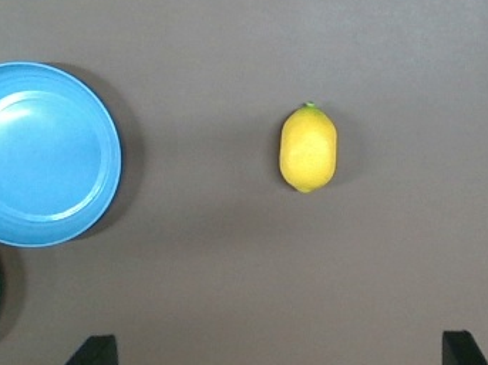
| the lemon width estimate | 5.6 cm. |
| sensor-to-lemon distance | 54.8 cm. |
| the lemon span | 9.1 cm. |
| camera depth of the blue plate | 59.1 cm. |
